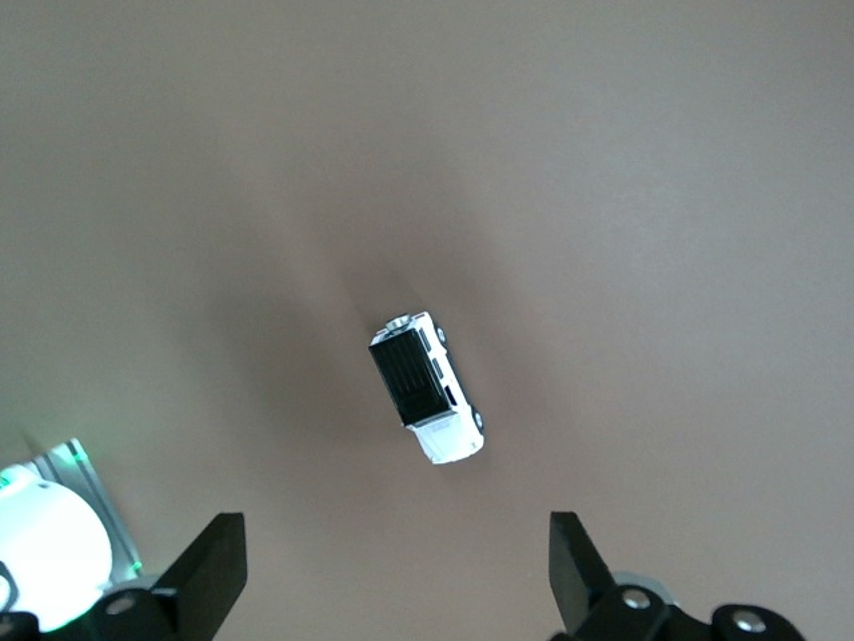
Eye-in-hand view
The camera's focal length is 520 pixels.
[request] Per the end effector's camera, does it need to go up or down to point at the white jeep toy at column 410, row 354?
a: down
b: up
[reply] b
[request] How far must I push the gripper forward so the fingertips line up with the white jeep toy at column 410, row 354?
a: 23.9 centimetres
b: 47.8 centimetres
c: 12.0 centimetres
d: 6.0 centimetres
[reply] a
